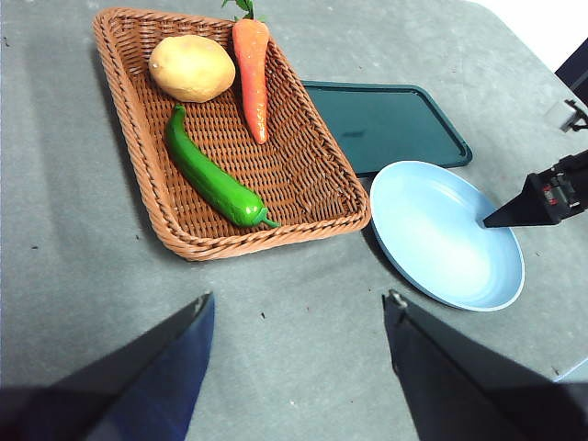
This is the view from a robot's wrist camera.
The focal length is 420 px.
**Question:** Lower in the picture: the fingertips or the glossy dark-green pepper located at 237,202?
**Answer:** the fingertips

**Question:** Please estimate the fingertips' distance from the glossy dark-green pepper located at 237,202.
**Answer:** 24.0 cm

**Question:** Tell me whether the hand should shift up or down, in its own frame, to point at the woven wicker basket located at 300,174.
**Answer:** down

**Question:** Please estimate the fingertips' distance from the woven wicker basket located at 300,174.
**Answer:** 31.7 cm

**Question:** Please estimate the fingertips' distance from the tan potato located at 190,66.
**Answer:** 34.5 cm

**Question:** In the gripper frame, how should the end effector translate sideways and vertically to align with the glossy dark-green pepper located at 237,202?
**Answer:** 5.5 cm to the left, 3.8 cm down

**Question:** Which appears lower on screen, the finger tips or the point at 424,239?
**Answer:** the finger tips

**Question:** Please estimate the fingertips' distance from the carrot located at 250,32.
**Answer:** 40.6 cm

